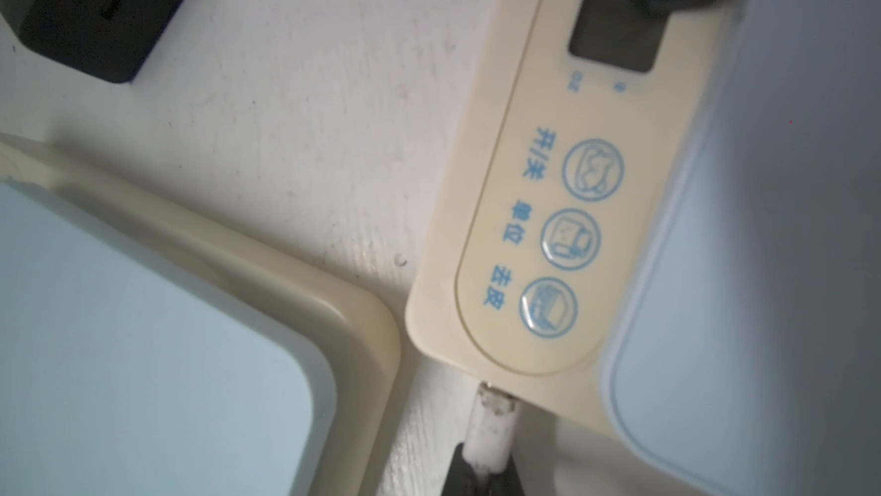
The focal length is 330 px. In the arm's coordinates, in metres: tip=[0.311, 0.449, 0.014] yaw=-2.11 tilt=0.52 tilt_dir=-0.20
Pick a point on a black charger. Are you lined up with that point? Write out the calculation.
Black charger: pixel (91, 22)
Spot straight below the gripper: (484, 456)
Error right in the image ~ -0.123 m
Error up in the image ~ 0.123 m
Image right, in the arm's axes = (cos(yaw), sin(yaw)) = (cos(-2.11), sin(-2.11)) = (-0.513, -0.858)
Image up, in the arm's axes = (-sin(yaw), cos(yaw)) = (0.858, -0.513)
Move = error right * image right + error up * image up = -0.123 * (-0.513, -0.858) + 0.123 * (0.858, -0.513) = (0.169, 0.042) m
Goal = tip + move = (0.311, 0.449) + (0.169, 0.042) = (0.480, 0.491) m
Length of the move = sqrt(0.169**2 + 0.042**2) = 0.174 m
Lined up (within 0.02 m)? 0.174 >= 0.02, so no
